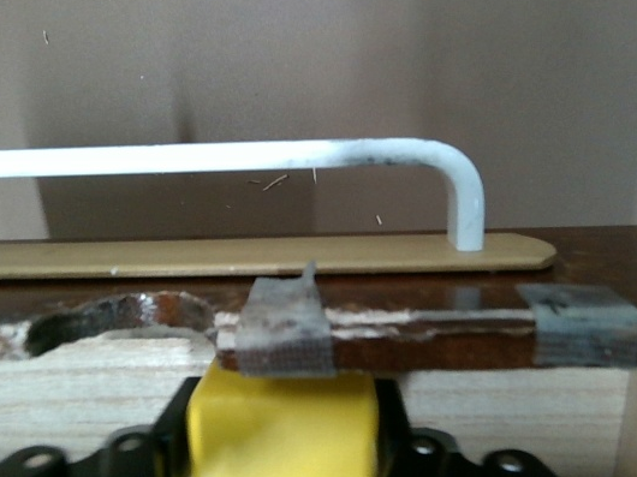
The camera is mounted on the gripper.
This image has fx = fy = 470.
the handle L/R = left
